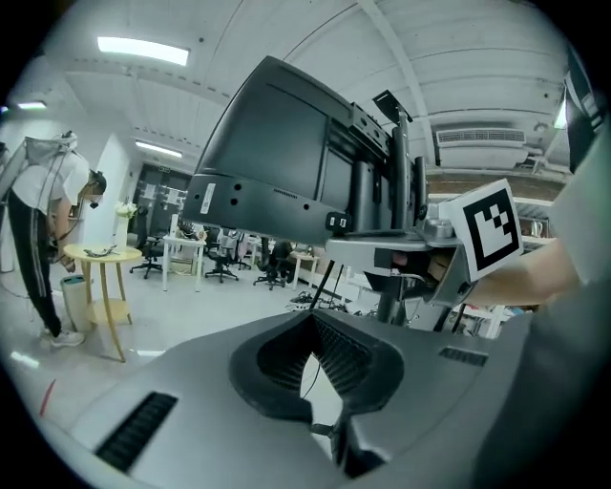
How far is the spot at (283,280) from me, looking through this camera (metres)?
The spot at (283,280) sits about 3.128 metres away.
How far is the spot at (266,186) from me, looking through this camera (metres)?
The spot at (266,186) sits about 0.280 metres away.
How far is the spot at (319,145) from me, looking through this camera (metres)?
The spot at (319,145) sits about 0.381 metres away.
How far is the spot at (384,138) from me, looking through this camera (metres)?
The spot at (384,138) sits about 0.421 metres away.
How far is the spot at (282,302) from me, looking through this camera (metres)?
The spot at (282,302) sits about 2.243 metres away.
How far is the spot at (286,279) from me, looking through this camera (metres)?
The spot at (286,279) sits about 3.241 metres away.
